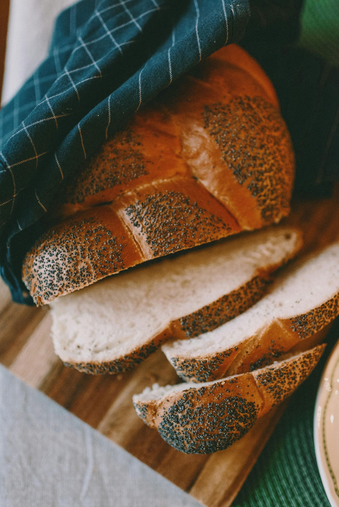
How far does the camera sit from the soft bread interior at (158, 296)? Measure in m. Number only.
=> 0.238
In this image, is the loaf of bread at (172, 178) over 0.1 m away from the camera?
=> yes
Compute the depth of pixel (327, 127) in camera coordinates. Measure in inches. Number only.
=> 10.0
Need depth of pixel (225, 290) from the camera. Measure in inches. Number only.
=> 9.1
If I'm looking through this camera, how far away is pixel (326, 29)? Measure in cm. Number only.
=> 24.3
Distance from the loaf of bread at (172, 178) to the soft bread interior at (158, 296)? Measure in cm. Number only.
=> 6.3
